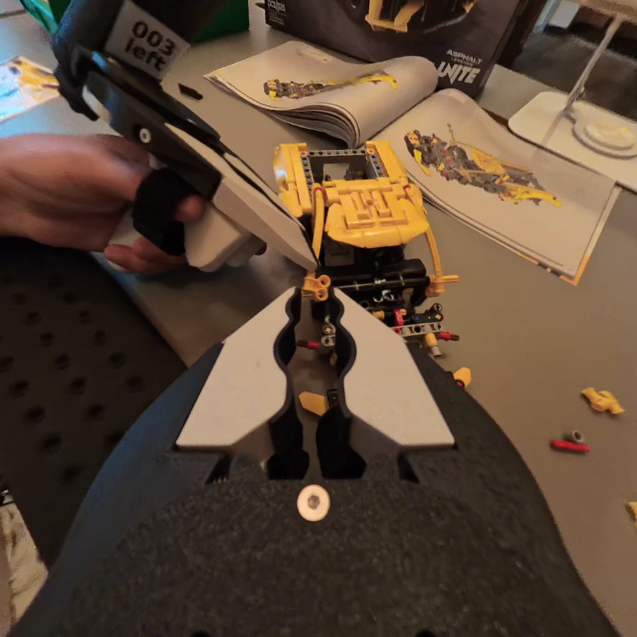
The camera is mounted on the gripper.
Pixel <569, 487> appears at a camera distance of 6.7 inches.
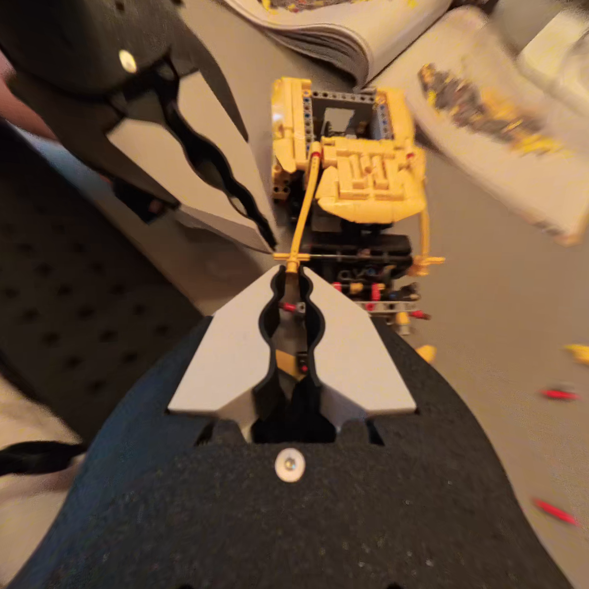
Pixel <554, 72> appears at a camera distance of 12.3 inches.
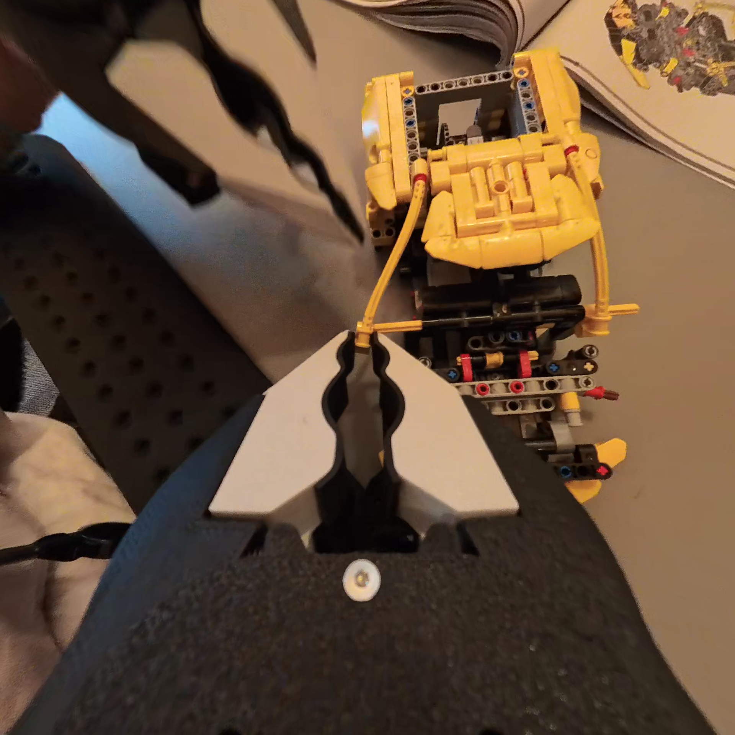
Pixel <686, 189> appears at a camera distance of 7.5 inches.
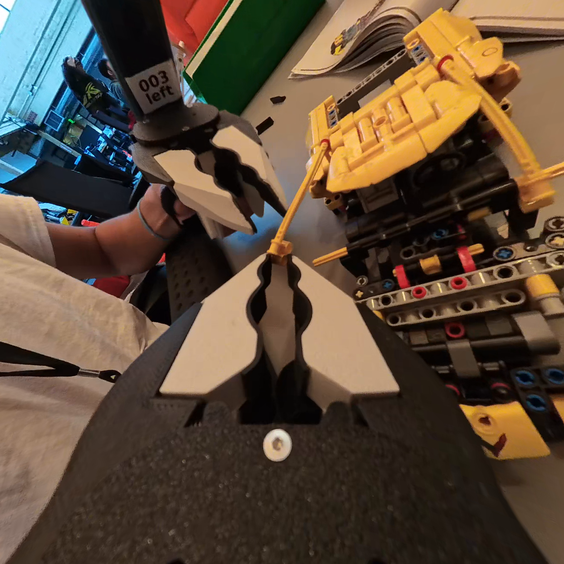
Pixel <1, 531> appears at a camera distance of 5.6 inches.
